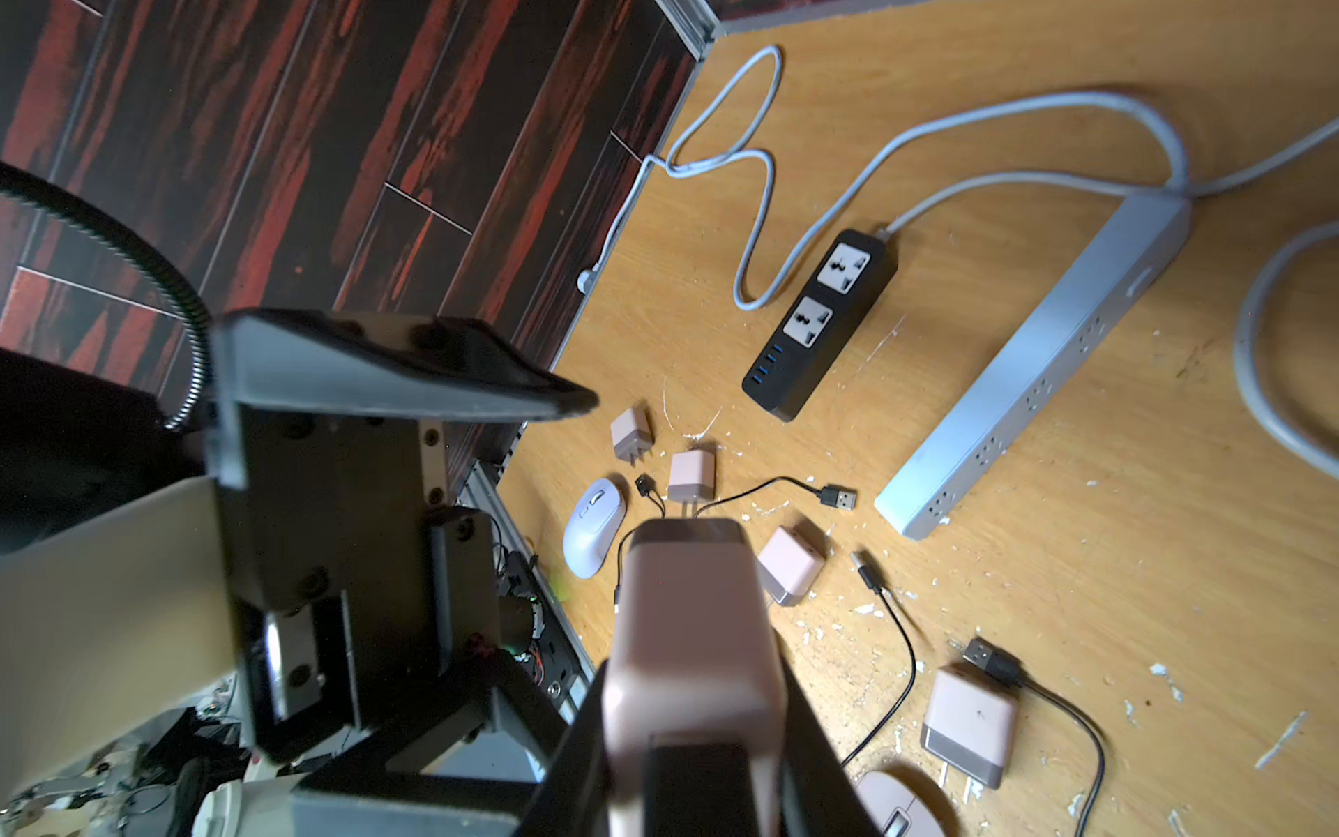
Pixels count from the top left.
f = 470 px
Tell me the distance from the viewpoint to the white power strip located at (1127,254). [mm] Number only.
258
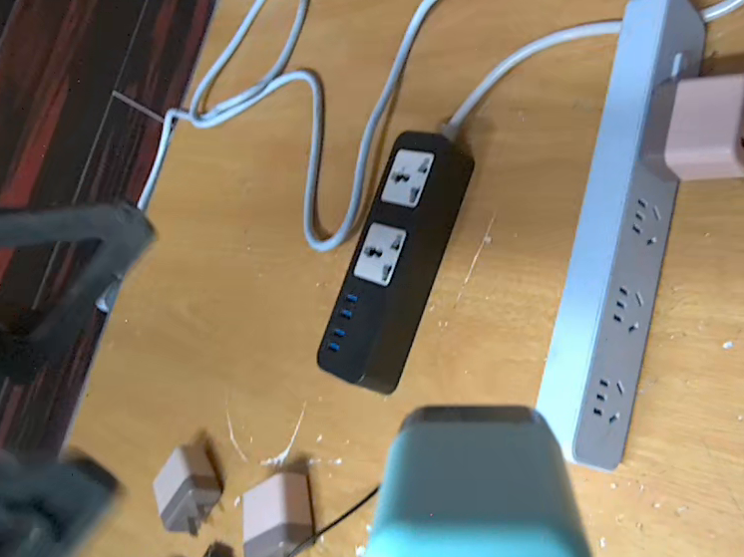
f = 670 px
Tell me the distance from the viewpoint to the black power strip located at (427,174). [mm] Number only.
424
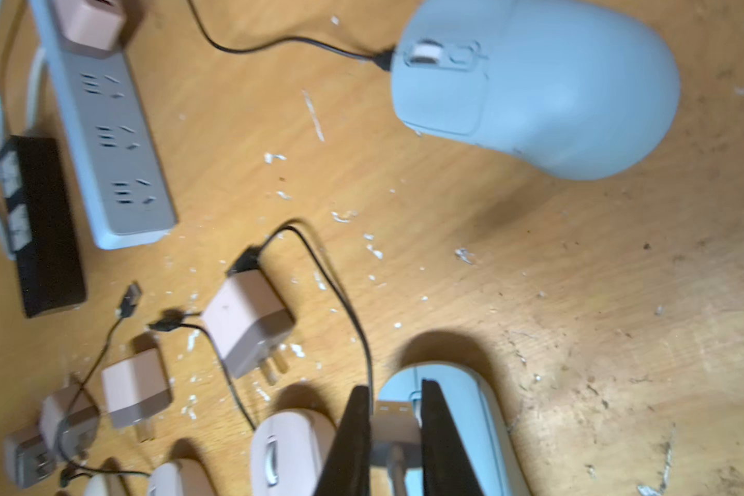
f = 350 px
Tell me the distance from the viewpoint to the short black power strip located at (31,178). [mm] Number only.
322
